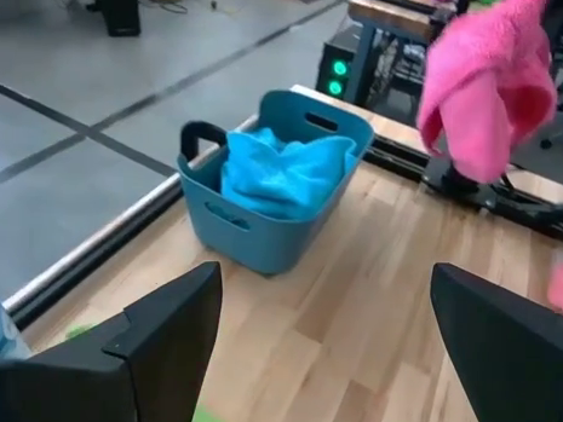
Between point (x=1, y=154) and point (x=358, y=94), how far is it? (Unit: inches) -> 69.6 in
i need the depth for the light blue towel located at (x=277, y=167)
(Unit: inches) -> 21.1 in
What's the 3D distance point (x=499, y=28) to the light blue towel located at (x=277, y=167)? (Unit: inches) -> 13.3 in
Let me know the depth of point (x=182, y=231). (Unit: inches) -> 21.3 in
